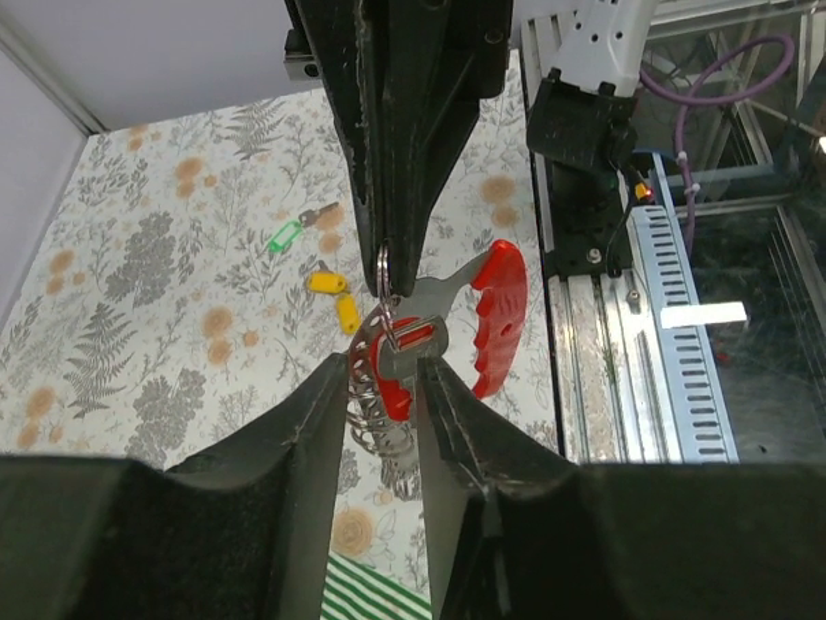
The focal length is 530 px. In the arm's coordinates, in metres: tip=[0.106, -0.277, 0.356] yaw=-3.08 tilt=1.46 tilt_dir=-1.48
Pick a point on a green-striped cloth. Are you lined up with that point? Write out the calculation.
Green-striped cloth: pixel (358, 593)
Spot straight below the gripper: (396, 395)
Gap right in the image ≈ -0.108 m
Gap up in the image ≈ -0.031 m
Image right, in the arm's axes = (cos(yaw), sin(yaw)) = (cos(-3.08), sin(-3.08)) = (-0.998, -0.062)
Image up, in the arm's axes = (-sin(yaw), cos(yaw)) = (0.062, -0.998)
Move = gap right · image right + gap up · image up = -0.108 · (-0.998, -0.062) + (-0.031) · (0.062, -0.998) = (0.106, 0.038) m
New position = tip + move = (0.106, -0.277) + (0.106, 0.038) = (0.212, -0.239) m
Distance to move = √(0.106² + 0.038²) = 0.113 m
Lined up (within 0.02 m)? 0.113 ≥ 0.02, so no
